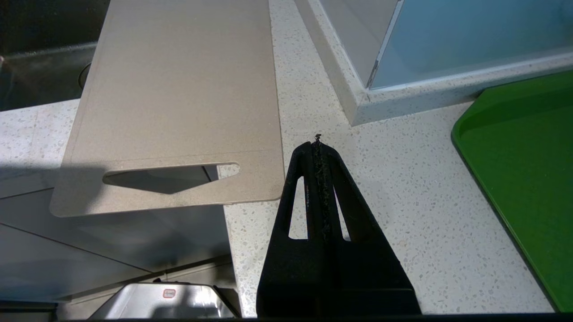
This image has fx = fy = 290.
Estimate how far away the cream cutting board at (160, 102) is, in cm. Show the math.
Physical size ~ 25.6 cm
Opposite edges: (77, 109), (276, 93)
Size in pixels = sqrt((276 - 77)**2 + (109 - 93)**2) = 200 px
Depth = focal length * physical size / size in pixels = 290 * 25.6 / 200 = 37.1 cm
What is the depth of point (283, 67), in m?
0.410
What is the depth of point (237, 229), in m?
0.304
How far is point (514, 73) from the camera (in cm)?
36.4
